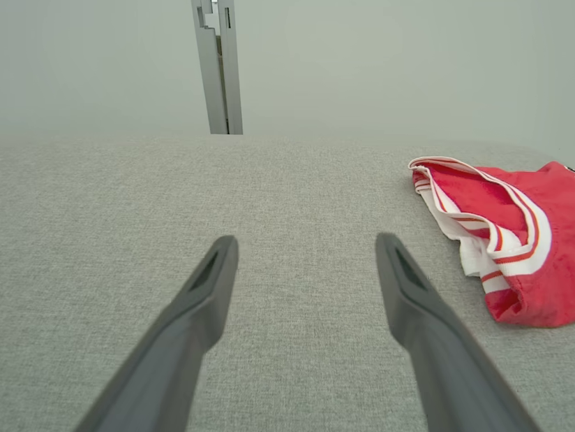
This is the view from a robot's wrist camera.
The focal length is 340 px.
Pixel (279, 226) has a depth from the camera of 11 in.
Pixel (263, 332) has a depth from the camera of 8 in.
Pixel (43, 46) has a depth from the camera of 28 in.
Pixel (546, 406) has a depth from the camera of 7 in.
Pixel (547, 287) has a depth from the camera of 8 in.
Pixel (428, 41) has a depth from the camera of 26 in.
